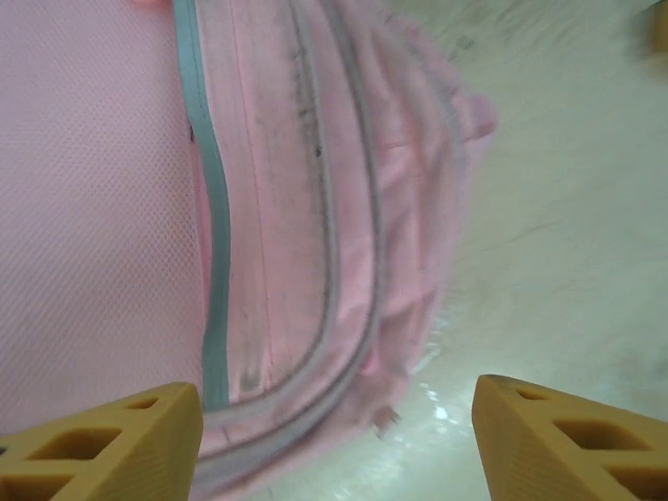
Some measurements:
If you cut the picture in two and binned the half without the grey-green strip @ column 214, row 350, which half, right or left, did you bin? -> Right.
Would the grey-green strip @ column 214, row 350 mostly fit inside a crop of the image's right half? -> No.
